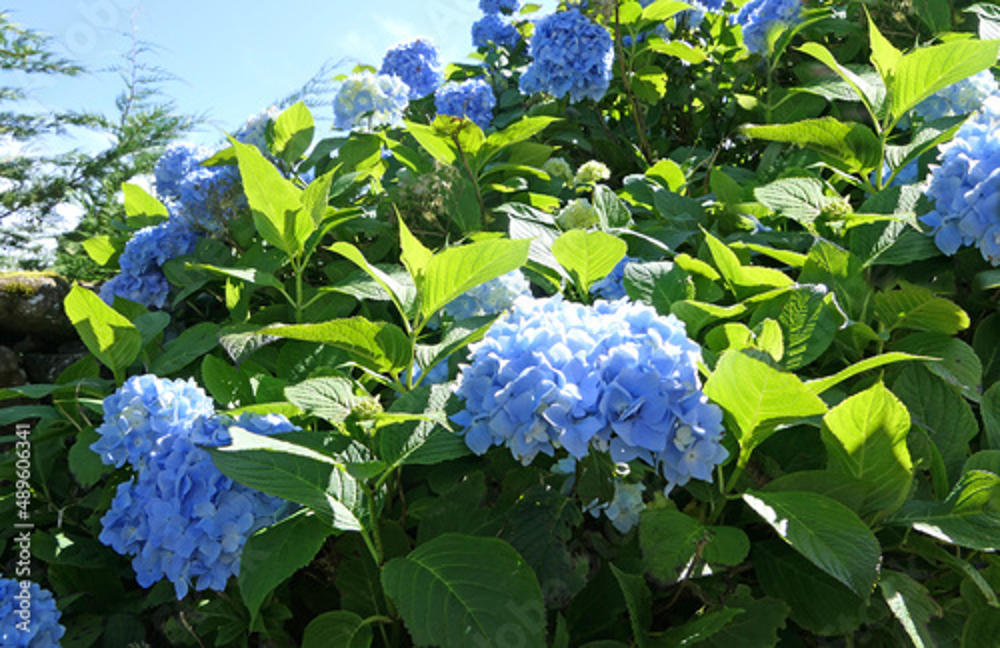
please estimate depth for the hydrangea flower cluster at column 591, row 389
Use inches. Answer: ~36.7 inches
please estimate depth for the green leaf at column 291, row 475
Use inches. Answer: ~39.3 inches
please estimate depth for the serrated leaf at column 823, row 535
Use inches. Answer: ~36.8 inches
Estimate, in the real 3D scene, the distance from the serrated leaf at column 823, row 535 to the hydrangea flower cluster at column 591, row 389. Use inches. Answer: ~8.1 inches
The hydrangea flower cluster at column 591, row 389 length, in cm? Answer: ~19.7 centimetres
